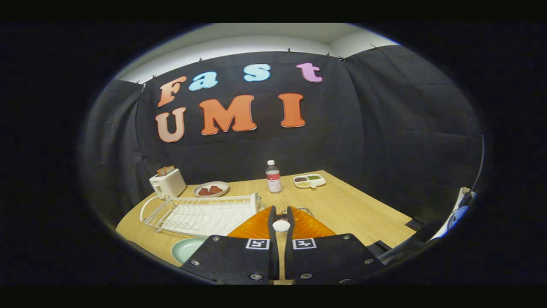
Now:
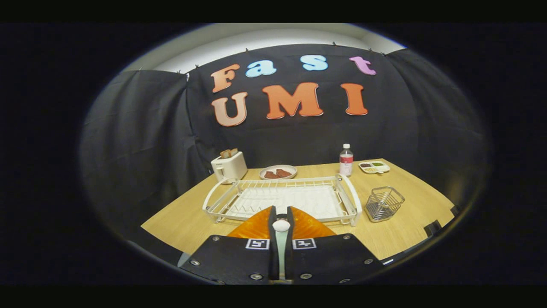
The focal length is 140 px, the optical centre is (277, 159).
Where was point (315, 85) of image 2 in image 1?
[251, 98]
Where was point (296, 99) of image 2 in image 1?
[230, 114]
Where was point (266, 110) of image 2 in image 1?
[201, 126]
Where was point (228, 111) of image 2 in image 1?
[168, 127]
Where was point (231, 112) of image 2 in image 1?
[171, 127]
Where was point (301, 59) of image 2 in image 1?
[245, 69]
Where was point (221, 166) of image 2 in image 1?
[157, 183]
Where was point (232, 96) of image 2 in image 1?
[172, 111]
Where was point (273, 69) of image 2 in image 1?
[215, 81]
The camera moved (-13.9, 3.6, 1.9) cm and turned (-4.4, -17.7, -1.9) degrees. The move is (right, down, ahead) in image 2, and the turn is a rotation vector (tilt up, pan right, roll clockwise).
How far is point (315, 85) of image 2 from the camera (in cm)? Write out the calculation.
Match in image 1: (251, 98)
Lens distortion: too large to triangulate
Estimated depth ≈ 71.5 cm
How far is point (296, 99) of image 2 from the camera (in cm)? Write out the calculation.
Match in image 1: (230, 114)
Lens distortion: too large to triangulate
Estimated depth ≈ 76.6 cm
